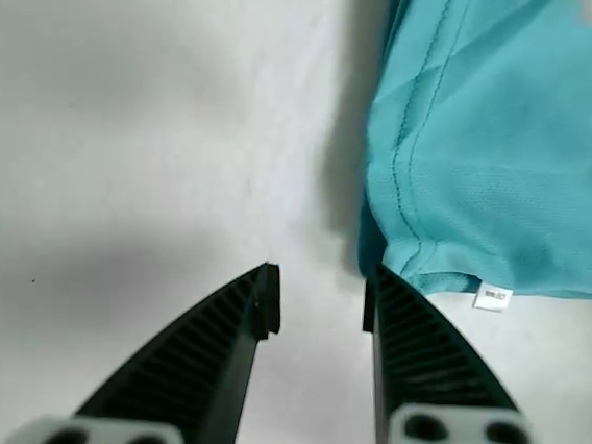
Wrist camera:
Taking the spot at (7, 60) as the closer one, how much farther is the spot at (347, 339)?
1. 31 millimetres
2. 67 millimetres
2
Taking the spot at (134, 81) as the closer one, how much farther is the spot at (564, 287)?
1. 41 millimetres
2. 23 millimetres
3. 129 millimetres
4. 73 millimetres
1
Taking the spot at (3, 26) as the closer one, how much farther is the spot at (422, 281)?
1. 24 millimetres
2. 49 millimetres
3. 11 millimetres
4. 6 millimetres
2
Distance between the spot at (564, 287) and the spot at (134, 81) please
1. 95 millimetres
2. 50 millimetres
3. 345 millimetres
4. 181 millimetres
4
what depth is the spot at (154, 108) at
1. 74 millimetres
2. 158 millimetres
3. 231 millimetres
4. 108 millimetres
2
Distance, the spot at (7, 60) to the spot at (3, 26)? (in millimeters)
10 millimetres
